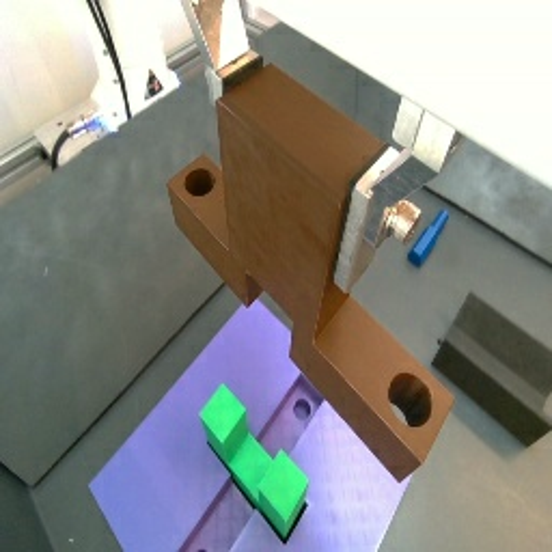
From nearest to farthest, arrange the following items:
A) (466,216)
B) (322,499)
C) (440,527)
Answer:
(322,499), (440,527), (466,216)

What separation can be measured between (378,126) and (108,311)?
0.521 m

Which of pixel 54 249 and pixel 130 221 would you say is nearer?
pixel 54 249

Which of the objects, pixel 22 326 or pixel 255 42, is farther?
pixel 255 42

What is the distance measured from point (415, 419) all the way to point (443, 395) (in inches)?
0.82

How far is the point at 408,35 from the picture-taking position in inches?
2.63

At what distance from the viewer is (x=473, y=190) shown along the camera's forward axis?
1.806ft

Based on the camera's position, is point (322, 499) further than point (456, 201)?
No

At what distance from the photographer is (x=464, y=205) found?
55.8 centimetres

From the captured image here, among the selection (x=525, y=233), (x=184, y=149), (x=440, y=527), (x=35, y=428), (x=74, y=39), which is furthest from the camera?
(x=74, y=39)

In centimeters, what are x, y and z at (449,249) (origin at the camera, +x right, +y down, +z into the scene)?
(28.2, -3.5, 52.6)

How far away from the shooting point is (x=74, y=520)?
35.9 cm

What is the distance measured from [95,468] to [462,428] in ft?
1.404

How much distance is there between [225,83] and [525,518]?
0.432m

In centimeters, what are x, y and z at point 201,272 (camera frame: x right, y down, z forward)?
(-9.6, -0.6, 47.9)

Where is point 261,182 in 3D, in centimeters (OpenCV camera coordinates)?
(-0.3, -3.0, 14.2)

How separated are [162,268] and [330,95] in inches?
15.24

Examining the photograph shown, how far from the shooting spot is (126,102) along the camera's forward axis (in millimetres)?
533

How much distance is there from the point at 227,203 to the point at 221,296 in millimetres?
329

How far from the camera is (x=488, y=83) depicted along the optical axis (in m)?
0.061

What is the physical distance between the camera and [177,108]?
0.460 m

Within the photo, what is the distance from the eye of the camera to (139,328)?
17.01 inches

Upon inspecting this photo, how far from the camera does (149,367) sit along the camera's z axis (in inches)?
17.45
